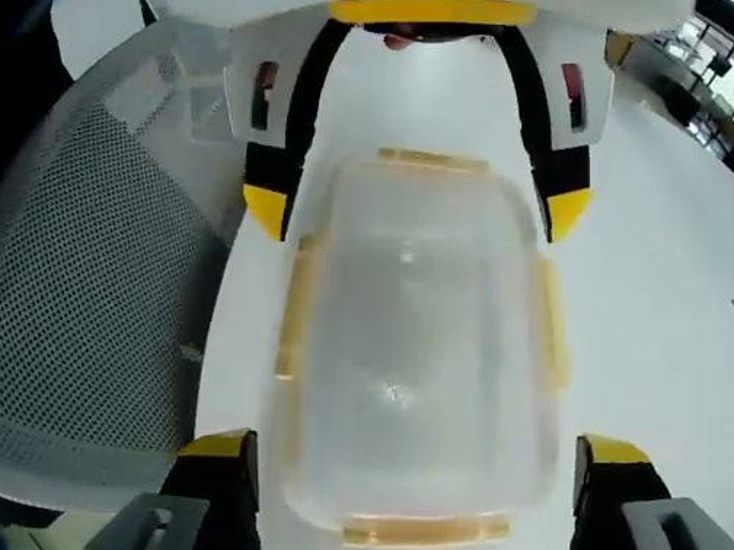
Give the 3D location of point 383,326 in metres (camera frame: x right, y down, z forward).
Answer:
(0.011, 0.033, 0.194)

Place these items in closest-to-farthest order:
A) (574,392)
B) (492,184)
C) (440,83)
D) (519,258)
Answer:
(574,392)
(519,258)
(492,184)
(440,83)

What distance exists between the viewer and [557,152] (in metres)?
0.089

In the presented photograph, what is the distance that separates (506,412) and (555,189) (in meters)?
0.139

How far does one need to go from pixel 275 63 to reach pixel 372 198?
0.548 ft

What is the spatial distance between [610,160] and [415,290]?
1.090 feet

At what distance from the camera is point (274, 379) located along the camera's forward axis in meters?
0.182

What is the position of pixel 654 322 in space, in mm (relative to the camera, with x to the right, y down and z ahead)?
(261, 37, 188)

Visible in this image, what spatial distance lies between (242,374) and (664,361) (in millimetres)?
348

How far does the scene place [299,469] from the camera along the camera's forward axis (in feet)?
0.512

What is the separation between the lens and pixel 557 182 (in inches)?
3.84

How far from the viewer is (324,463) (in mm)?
157

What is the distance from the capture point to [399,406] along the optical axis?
0.172 meters

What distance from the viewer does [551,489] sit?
13.8 centimetres

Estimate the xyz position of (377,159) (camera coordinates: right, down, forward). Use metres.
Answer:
(0.008, -0.104, 0.262)

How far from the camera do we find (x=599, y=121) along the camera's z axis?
0.072 metres

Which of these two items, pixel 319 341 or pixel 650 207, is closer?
pixel 319 341

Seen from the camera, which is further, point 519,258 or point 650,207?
point 650,207

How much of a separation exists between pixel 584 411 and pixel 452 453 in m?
0.103

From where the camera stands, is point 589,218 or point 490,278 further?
point 589,218

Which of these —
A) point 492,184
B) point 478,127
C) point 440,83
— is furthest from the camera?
point 440,83

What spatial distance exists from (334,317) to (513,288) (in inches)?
5.04

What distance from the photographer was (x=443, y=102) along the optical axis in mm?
310
